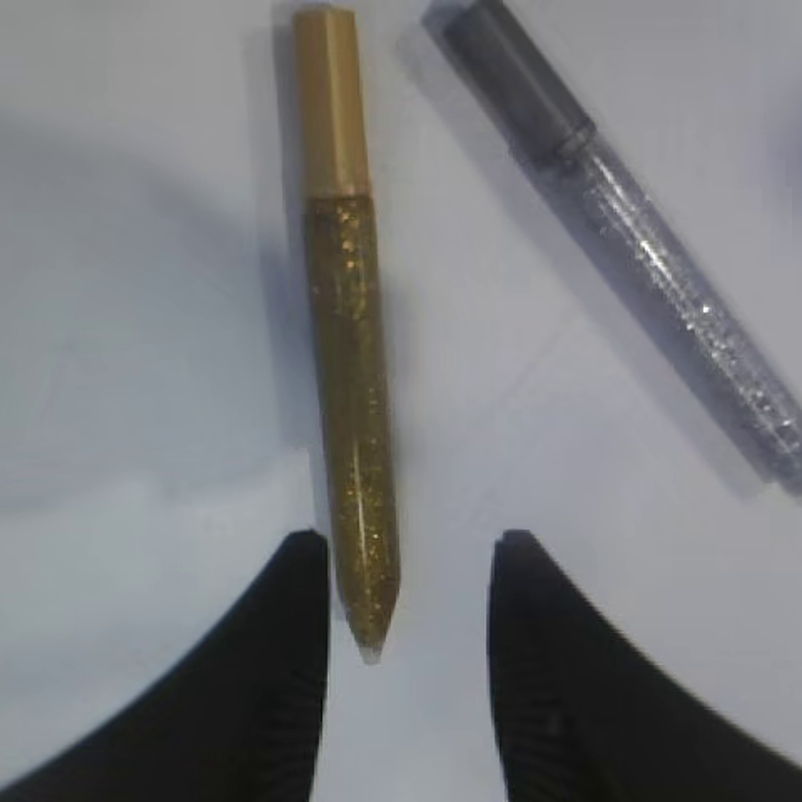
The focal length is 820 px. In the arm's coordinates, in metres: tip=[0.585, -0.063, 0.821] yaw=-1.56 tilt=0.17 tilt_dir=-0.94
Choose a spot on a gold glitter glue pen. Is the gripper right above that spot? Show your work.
Gold glitter glue pen: pixel (351, 336)
Spot straight below the gripper: (377, 465)
Gap right in the image ≈ -0.005 m
Gap up in the image ≈ 0.026 m
Image right, in the arm's axes = (cos(yaw), sin(yaw)) = (cos(-1.56), sin(-1.56)) = (0.011, -1.000)
Image up, in the arm's axes = (-sin(yaw), cos(yaw)) = (1.000, 0.011)
Move = gap right × image right + gap up × image up = -0.005 × (0.011, -1.000) + 0.026 × (1.000, 0.011) = (0.026, 0.005) m
Goal = tip + move = (0.585, -0.063) + (0.026, 0.005) = (0.611, -0.058) m
Length of the move = √(0.026² + 0.005²) = 0.026 m
Lined up (within 0.02 m)? 0.026 ≥ 0.02, so no
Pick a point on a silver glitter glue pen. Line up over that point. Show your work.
Silver glitter glue pen: pixel (647, 268)
Spot straight below the gripper: (377, 465)
Gap right in the image ≈ 0.057 m
Gap up in the image ≈ 0.038 m
Image right, in the arm's axes = (cos(yaw), sin(yaw)) = (cos(-1.56), sin(-1.56)) = (0.011, -1.000)
Image up, in the arm's axes = (-sin(yaw), cos(yaw)) = (1.000, 0.011)
Move = gap right × image right + gap up × image up = 0.057 × (0.011, -1.000) + 0.038 × (1.000, 0.011) = (0.039, -0.057) m
Goal = tip + move = (0.585, -0.063) + (0.039, -0.057) = (0.624, -0.120) m
Length of the move = √(0.039² + (-0.057)²) = 0.069 m
Lined up already (within 0.02 m)? 0.069 ≥ 0.02, so no
